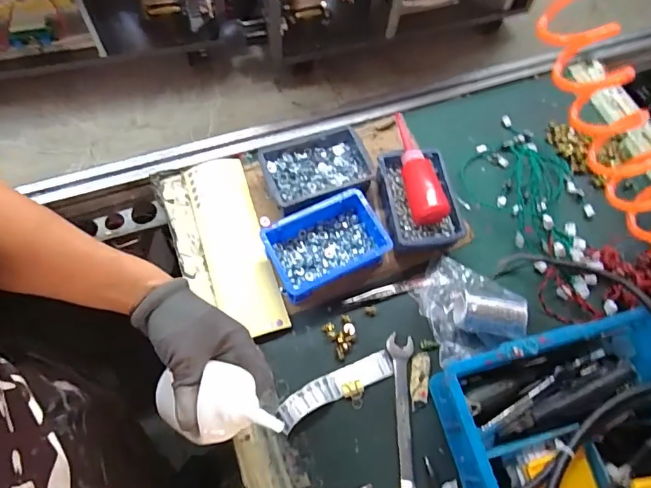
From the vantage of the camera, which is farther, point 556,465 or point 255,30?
point 255,30

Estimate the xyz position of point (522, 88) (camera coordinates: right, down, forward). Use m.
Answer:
(0.329, -0.260, 0.775)

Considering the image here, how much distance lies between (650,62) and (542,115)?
39.6cm

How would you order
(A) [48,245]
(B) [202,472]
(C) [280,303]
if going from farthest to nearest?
(B) [202,472] > (C) [280,303] > (A) [48,245]

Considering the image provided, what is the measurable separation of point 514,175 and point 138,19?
651mm

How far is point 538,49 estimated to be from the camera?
2.785 ft

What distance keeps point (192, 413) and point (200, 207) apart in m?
0.350

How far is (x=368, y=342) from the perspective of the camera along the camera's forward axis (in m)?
0.587

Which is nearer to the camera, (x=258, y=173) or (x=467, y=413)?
(x=467, y=413)

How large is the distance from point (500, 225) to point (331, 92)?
1.131 feet

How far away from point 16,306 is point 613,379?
772mm

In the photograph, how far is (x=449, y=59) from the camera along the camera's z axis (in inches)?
32.37

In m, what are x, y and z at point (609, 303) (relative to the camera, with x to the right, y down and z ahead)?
(0.370, 0.078, 0.604)

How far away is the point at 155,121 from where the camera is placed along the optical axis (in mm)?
722

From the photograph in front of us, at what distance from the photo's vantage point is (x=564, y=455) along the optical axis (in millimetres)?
474

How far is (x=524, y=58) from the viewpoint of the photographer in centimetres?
82.6

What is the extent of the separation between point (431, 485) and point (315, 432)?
143 mm

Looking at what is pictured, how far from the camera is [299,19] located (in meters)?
0.778

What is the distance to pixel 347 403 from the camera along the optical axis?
1.823ft

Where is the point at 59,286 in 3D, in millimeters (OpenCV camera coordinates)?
(-213, 34, 371)

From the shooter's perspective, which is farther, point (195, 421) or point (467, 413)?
point (467, 413)

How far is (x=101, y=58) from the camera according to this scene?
709 millimetres

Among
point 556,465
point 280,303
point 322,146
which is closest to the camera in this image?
point 556,465
